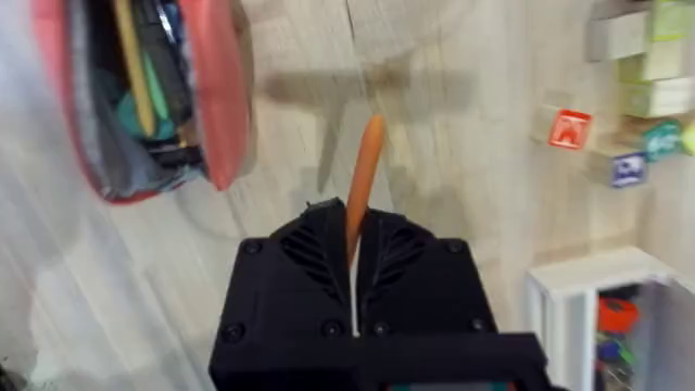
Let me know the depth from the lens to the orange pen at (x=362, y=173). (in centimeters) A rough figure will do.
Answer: 18 centimeters from the camera.
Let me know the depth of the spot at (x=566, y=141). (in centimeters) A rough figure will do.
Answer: 32 centimeters from the camera.
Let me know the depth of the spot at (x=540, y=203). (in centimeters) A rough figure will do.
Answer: 37 centimeters from the camera.
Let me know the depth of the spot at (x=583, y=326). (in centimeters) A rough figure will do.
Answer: 37 centimeters from the camera.
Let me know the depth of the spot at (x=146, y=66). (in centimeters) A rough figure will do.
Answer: 26 centimeters from the camera.
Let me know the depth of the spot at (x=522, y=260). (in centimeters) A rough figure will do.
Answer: 39 centimeters from the camera.
